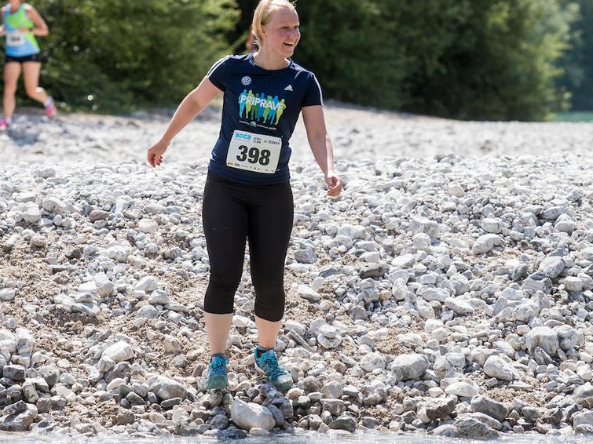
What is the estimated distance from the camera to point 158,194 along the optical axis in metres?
14.8

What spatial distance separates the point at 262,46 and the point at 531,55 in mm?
52553

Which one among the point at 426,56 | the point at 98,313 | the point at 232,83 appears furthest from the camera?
the point at 426,56

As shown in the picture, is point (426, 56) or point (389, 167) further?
point (426, 56)

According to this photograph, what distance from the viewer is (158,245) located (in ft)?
44.1

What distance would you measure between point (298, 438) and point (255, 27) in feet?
6.31

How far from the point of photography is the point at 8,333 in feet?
36.8

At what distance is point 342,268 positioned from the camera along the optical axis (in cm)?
1301

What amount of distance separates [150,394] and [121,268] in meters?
2.36

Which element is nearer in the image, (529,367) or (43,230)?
(529,367)

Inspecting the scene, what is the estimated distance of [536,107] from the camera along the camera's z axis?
6069cm

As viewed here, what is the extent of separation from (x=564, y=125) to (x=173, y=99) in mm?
7486

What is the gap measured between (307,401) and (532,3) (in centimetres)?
5109

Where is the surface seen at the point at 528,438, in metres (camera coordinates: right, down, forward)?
(1.10, 1.03, 9.98)

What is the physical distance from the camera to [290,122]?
992 cm

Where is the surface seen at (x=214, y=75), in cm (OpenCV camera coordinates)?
(-39, -69, 988)

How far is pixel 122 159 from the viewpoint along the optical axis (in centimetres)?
2346

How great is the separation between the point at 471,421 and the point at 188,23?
29.9 meters

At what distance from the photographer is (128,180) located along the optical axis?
1547 centimetres

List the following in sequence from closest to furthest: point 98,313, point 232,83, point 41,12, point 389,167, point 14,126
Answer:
point 232,83
point 98,313
point 389,167
point 14,126
point 41,12

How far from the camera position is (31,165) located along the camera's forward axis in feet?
56.0

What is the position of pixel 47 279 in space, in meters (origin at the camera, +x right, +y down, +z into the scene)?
(-1.47, 0.34, 12.49)
